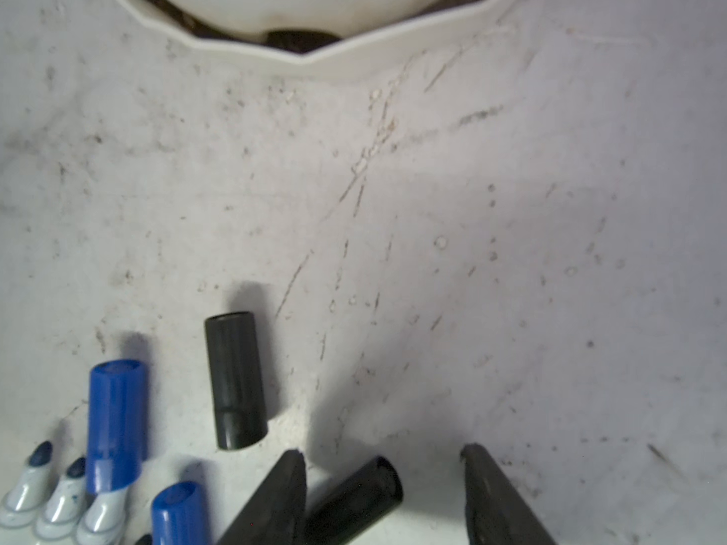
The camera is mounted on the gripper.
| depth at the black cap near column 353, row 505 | 9.5 cm |
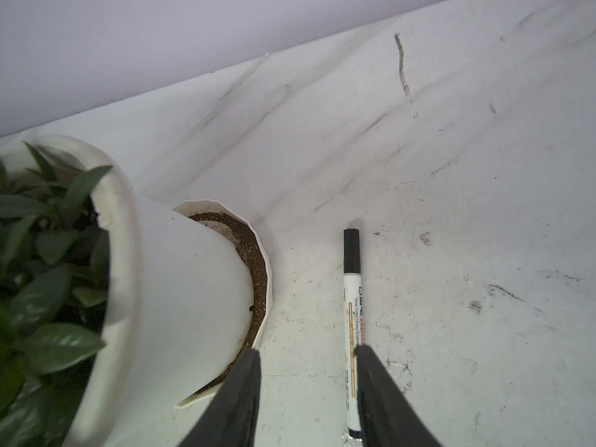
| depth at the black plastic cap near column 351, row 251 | 20.1 cm |
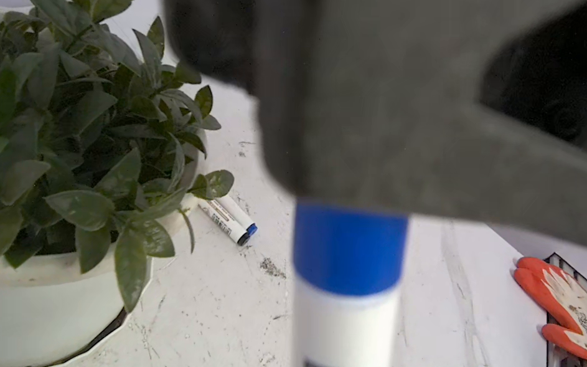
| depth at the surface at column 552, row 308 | 54.5 cm |
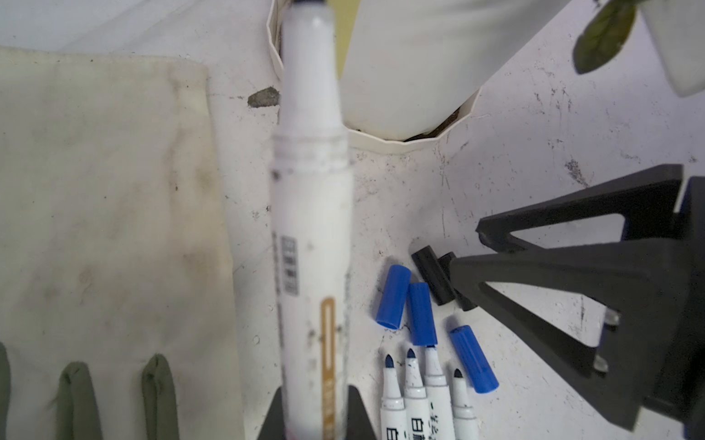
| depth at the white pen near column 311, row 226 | 4.4 cm |
